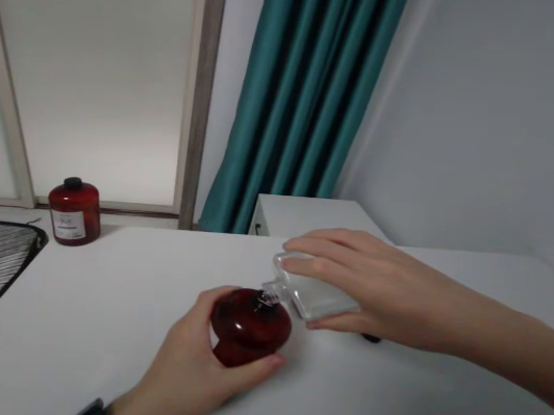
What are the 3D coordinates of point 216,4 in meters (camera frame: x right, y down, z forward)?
(-0.187, -0.878, 0.902)

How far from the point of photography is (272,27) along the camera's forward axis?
87.9cm

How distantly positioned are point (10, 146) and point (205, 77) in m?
1.105

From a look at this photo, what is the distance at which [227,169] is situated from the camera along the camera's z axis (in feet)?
4.410

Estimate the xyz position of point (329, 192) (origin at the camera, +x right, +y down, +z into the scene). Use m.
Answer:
(0.216, -0.091, 1.471)

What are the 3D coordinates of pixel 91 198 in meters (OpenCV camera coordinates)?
(-0.299, -0.013, 0.498)

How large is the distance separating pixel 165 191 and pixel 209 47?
997mm

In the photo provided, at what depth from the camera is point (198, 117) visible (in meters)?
1.218

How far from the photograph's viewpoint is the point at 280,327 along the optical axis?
343 millimetres

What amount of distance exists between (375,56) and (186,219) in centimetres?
126.8

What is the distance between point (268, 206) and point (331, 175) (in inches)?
12.93

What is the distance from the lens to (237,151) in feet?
4.119

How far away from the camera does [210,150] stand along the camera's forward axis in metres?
1.345

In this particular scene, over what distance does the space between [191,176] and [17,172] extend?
94.6 cm

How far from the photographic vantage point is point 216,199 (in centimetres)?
148.7

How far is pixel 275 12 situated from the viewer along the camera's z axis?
846 millimetres

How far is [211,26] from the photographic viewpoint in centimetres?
94.8
